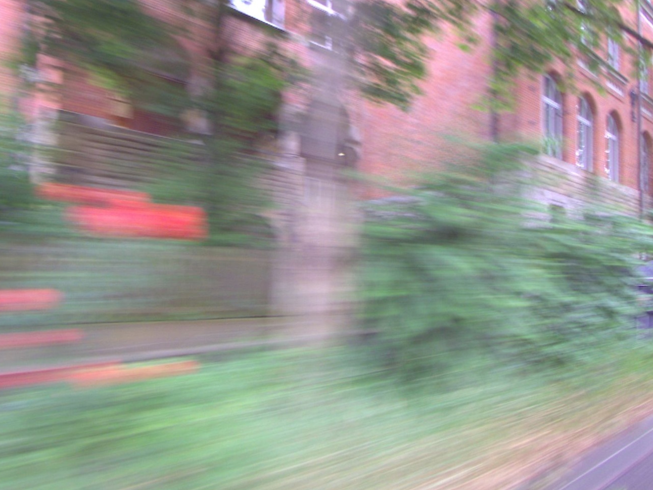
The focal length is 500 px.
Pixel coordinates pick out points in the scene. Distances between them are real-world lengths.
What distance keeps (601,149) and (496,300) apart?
18.5 metres

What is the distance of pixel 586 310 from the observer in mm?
5418

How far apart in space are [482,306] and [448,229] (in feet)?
2.85

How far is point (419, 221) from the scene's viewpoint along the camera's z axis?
4158 mm

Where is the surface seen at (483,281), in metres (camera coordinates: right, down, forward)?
(1.35, 0.30, 4.34)

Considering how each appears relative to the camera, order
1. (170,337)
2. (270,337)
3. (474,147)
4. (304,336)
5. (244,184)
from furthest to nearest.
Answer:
1. (244,184)
2. (304,336)
3. (270,337)
4. (170,337)
5. (474,147)

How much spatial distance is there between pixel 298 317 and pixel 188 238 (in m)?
2.13

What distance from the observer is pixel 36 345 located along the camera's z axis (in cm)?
550

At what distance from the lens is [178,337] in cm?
664

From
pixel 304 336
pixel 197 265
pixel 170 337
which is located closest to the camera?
pixel 170 337

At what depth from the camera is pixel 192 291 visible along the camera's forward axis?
7149mm

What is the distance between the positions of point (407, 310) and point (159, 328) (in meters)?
3.78

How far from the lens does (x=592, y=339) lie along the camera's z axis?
5.77 meters

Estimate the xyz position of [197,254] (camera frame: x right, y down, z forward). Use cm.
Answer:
(-180, 13, 699)

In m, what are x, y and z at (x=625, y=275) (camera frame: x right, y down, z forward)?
(3.59, 0.36, 6.12)

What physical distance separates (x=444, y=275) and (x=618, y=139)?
21359 millimetres

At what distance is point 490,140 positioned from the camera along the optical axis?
4.16 meters

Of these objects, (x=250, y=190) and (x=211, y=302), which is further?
(x=250, y=190)

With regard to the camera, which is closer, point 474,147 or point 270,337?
point 474,147

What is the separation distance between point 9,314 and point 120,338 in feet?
4.03

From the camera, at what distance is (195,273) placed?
28.2 ft

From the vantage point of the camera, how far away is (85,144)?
13183 millimetres

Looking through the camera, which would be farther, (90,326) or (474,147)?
(90,326)
